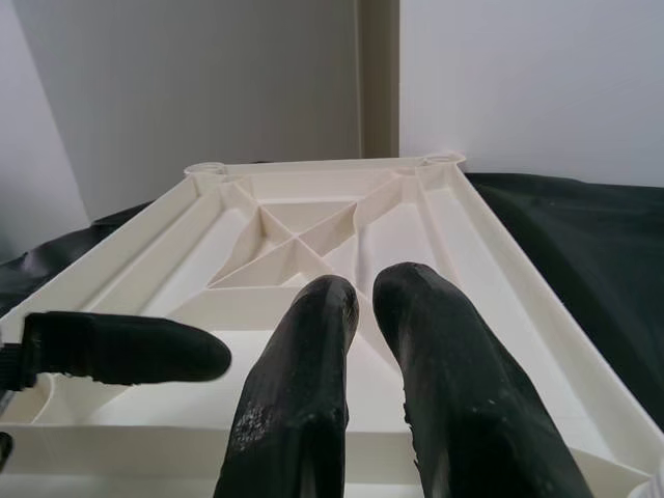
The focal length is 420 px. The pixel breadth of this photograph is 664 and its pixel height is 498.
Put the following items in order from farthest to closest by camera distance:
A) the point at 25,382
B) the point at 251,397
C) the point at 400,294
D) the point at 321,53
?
the point at 321,53, the point at 25,382, the point at 400,294, the point at 251,397

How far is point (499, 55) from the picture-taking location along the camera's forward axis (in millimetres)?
490

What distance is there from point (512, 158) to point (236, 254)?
1.178ft

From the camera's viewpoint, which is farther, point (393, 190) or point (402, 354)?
point (393, 190)

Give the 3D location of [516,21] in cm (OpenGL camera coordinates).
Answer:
(20.7, 24.9, -47.1)

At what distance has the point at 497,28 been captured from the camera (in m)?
0.481

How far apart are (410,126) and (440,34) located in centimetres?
11.4

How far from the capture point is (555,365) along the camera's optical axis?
196 millimetres

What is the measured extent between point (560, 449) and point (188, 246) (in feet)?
1.192

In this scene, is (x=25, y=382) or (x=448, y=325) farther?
(x=25, y=382)

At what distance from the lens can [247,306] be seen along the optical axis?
26.9cm

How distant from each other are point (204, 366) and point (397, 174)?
1.152 feet

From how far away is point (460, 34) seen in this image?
0.501 metres

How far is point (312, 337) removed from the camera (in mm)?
68

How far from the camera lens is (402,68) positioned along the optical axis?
0.547 m

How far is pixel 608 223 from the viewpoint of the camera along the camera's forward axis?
1.455 feet

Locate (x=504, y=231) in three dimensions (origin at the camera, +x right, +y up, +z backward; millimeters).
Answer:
(126, 8, -304)

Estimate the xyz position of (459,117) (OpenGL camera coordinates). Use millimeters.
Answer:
(161, 158, -530)

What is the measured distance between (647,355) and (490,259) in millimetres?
106

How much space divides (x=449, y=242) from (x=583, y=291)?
105 millimetres

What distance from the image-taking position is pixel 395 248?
363 mm

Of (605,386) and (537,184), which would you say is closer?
(605,386)

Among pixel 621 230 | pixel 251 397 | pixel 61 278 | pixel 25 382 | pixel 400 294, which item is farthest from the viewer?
pixel 621 230
